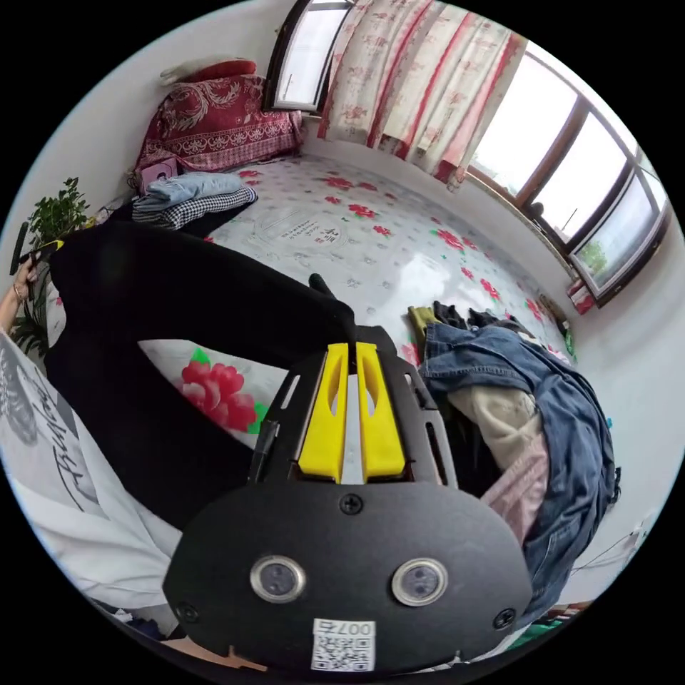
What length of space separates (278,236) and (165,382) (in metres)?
0.56

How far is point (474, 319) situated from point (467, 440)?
467 millimetres

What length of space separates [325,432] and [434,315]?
1.965 feet

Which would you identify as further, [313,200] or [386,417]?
[313,200]

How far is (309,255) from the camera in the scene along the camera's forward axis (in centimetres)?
58.5

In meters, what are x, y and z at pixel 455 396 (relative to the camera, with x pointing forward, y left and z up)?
(0.407, -0.253, -0.105)

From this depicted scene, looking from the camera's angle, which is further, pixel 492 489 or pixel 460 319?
pixel 460 319

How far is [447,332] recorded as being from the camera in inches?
19.91

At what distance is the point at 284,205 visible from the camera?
710mm

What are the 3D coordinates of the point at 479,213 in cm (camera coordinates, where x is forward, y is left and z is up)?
(101.0, -94.6, 94.2)

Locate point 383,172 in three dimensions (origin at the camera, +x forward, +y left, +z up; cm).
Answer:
(108.7, -28.6, 126.4)

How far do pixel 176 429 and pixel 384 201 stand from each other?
1312 millimetres

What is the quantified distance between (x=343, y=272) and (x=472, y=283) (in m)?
0.62

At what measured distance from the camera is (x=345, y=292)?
547 mm

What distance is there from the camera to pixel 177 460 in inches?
10.11

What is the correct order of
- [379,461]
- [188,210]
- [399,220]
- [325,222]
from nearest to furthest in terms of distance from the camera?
[379,461] < [188,210] < [325,222] < [399,220]

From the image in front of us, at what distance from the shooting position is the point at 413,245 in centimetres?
77.7

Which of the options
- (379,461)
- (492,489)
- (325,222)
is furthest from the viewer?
(325,222)

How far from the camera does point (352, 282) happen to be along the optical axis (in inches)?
22.48

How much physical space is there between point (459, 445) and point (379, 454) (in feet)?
1.29

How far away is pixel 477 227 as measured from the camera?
1106 mm

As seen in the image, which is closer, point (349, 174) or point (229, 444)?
point (229, 444)

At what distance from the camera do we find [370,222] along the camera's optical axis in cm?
77.9
